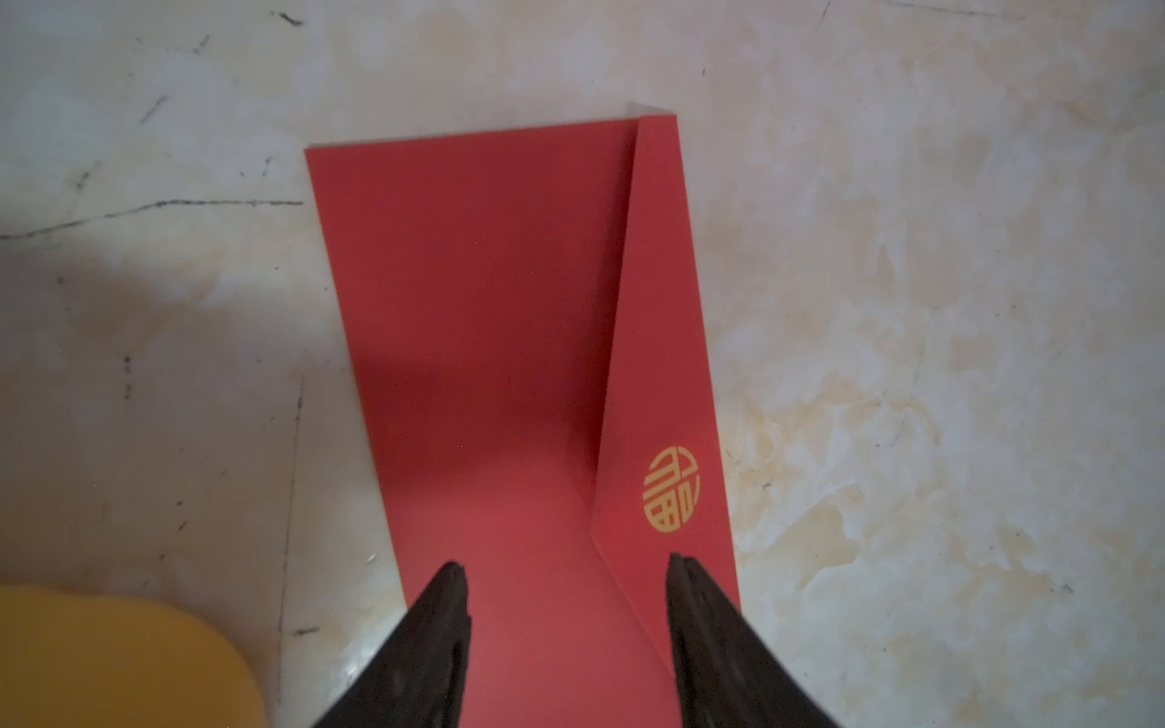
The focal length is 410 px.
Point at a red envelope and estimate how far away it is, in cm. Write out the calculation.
Pixel: (511, 256)
Edge pixels: (372, 453), (713, 408)
Span in the image = √((713 − 372)² + (453 − 408)²) = 344 px
True span ≈ 11.3 cm
Depth = focal length × true span ÷ span in the image = 410 × 11.3 ÷ 344 = 13.5 cm
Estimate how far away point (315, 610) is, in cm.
11.8
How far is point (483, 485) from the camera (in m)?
0.128
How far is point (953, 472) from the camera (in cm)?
18.1
